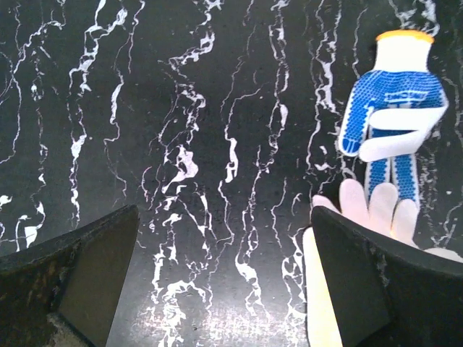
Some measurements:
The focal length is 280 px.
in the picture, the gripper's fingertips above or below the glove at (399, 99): Below.
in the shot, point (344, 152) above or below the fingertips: Above.
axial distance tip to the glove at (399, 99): 20.8 cm.
